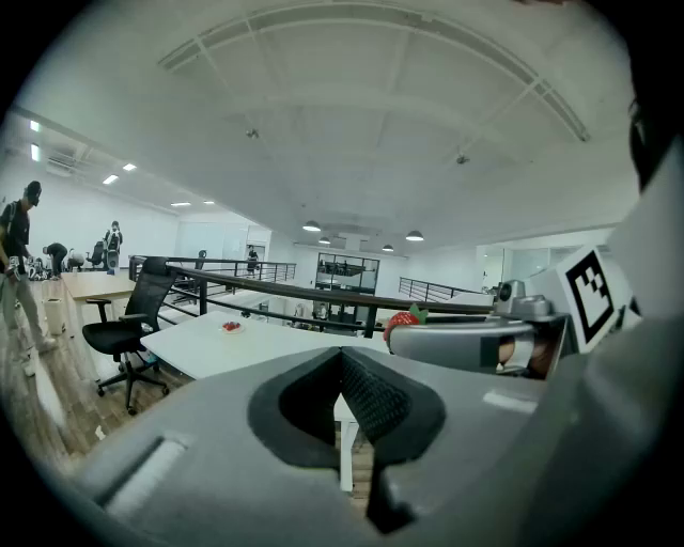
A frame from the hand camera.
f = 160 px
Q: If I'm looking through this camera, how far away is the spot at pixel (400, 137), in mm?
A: 2415 mm.
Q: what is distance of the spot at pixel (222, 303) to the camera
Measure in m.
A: Somewhere near 1.149 m.
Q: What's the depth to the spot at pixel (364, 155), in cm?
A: The depth is 308.6 cm.
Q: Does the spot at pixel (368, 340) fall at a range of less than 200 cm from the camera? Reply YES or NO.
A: YES.
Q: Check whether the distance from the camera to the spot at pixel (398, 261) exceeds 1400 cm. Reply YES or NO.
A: NO.
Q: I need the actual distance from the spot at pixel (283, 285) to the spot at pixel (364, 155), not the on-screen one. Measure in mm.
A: They're about 3435 mm apart.
